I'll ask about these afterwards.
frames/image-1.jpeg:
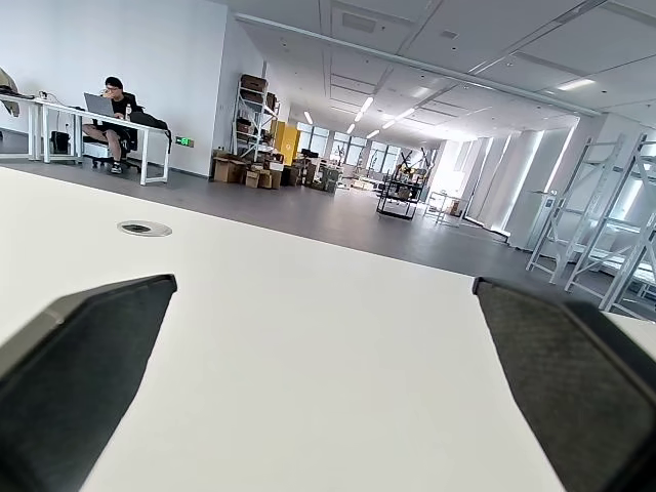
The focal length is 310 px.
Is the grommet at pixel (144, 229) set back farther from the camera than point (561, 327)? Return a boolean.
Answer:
true
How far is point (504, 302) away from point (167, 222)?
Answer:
46.1cm
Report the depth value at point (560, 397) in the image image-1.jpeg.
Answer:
6.1cm
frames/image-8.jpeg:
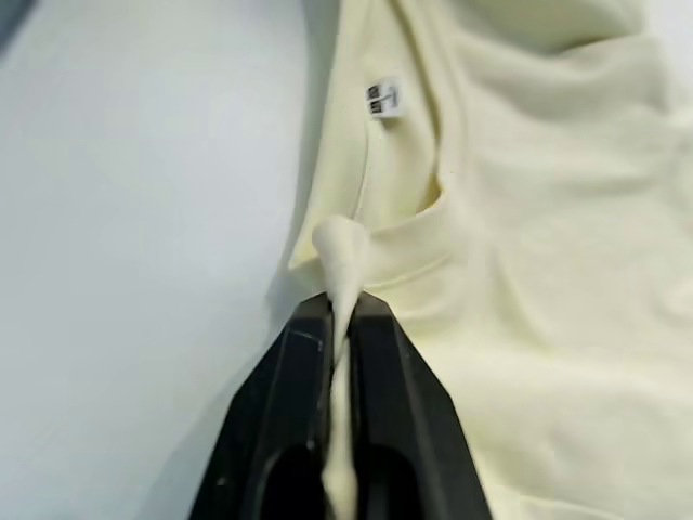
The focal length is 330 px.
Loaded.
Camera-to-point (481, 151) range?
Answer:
13.6cm
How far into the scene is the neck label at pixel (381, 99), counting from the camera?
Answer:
11.7cm
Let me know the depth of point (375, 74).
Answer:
12.2cm
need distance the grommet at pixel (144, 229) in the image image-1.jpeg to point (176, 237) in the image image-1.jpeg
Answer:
4.5cm
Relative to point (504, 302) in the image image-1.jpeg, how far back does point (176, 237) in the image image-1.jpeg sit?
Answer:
31.4cm
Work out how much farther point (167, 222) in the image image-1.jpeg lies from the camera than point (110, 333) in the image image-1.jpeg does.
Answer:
37.9cm
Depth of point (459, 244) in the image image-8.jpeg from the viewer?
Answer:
11.9cm
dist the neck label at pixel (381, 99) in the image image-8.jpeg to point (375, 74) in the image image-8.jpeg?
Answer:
1.3cm
